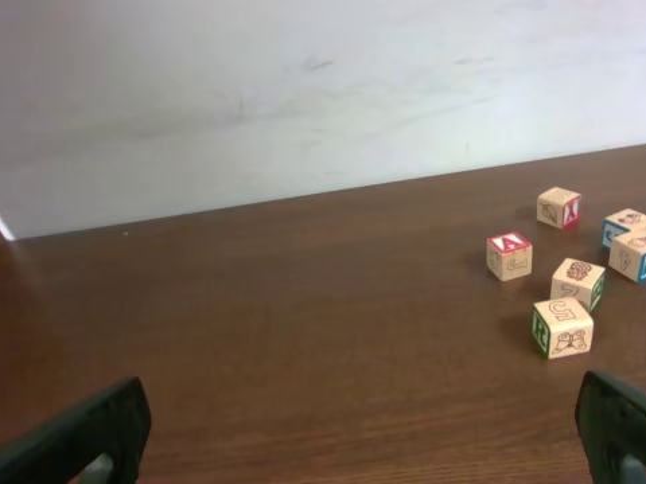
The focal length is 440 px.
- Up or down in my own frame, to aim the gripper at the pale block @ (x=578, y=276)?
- down
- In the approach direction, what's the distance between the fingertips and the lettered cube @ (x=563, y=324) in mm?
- about 172 mm
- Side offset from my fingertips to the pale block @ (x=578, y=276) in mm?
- right 165 mm
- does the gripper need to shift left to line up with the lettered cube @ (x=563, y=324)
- no
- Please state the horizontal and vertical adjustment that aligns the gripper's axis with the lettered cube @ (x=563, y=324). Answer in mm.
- right 135 mm / down 109 mm
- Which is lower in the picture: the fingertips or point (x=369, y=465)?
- point (x=369, y=465)
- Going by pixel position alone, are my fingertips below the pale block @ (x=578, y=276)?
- yes
